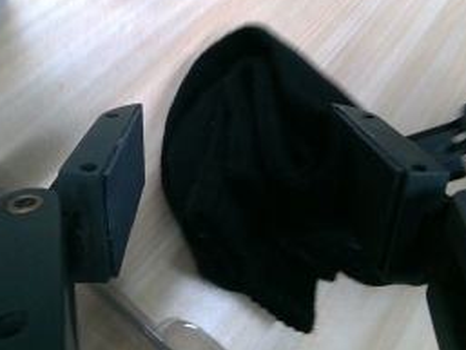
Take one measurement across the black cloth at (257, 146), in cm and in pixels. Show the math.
Real size ≈ 10.0 cm
Opposite edges: (239, 32), (285, 322)
Apparent size = √((285 − 239)² + (322 − 32)²) = 294 px
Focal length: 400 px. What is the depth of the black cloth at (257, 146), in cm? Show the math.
Distance = focal length × real size / apparent size = 400 × 10.0 / 294 = 13.6 cm
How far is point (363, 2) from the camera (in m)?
0.20
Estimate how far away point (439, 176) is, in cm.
7.4
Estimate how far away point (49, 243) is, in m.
0.06
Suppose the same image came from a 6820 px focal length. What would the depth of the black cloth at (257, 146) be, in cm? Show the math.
Distance = focal length × real size / apparent size = 6820 × 10.0 / 294 = 232.0 cm
